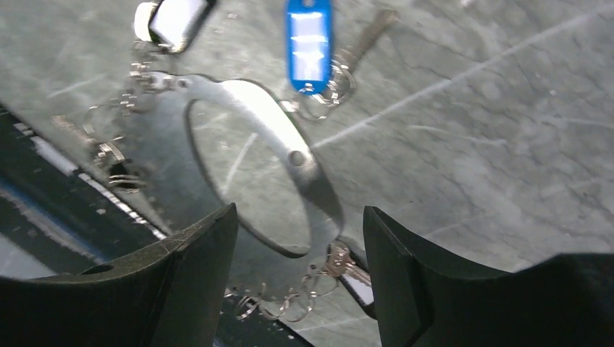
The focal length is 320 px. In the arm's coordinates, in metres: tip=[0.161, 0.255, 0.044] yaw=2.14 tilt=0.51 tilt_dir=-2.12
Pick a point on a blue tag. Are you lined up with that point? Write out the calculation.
Blue tag: pixel (314, 14)
Where the gripper would land: (318, 179)
Gap right in the image ≈ -0.001 m
Gap up in the image ≈ 0.086 m
Image right, in the arm's axes = (cos(yaw), sin(yaw)) = (cos(2.14), sin(2.14)) = (-0.539, 0.842)
Image up, in the arm's axes = (-sin(yaw), cos(yaw)) = (-0.842, -0.539)
Move = gap right × image right + gap up × image up = -0.001 × (-0.539, 0.842) + 0.086 × (-0.842, -0.539) = (-0.072, -0.047) m
Target = tip + move = (0.161, 0.255) + (-0.072, -0.047) = (0.089, 0.208) m
Distance to move = √((-0.072)² + (-0.047)²) = 0.086 m
Lined up (within 0.02 m)? 0.086 ≥ 0.02, so no
